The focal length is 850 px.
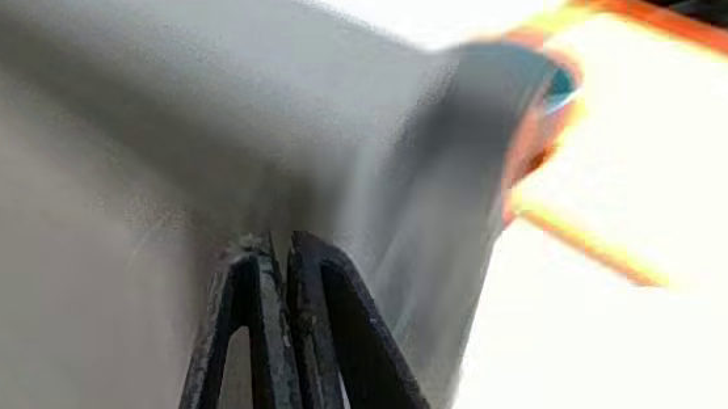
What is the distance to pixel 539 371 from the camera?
0.550 meters

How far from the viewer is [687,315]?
0.585 metres

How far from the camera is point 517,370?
55.0cm

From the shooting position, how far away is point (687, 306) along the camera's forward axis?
59.1 centimetres

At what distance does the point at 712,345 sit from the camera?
22.30 inches
